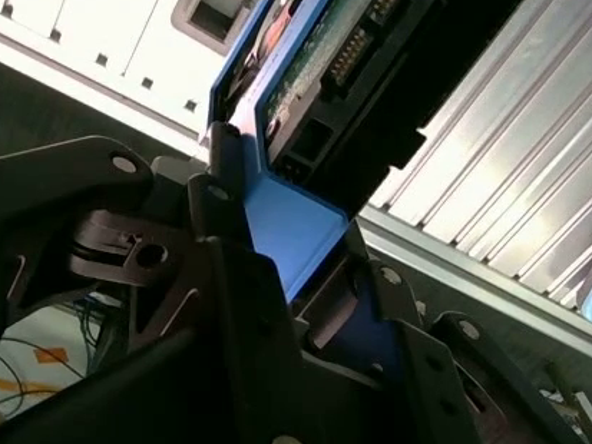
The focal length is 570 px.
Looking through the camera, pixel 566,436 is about 0.108 m away.
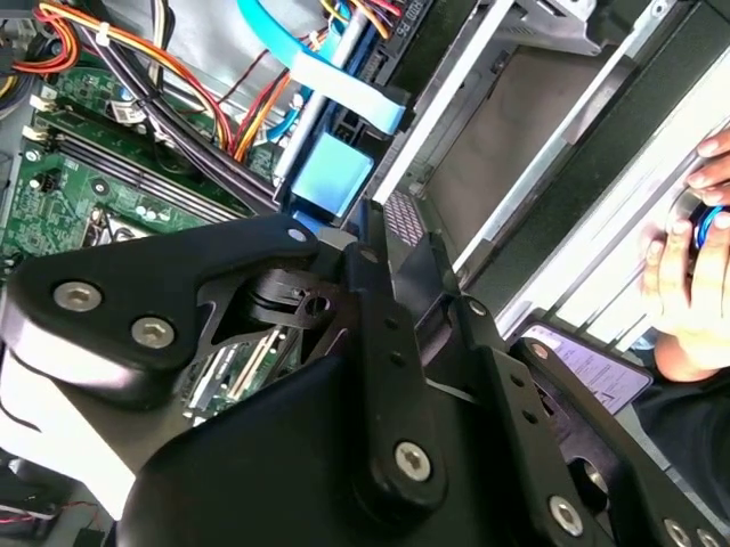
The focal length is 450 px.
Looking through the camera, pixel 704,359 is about 0.403 m away.
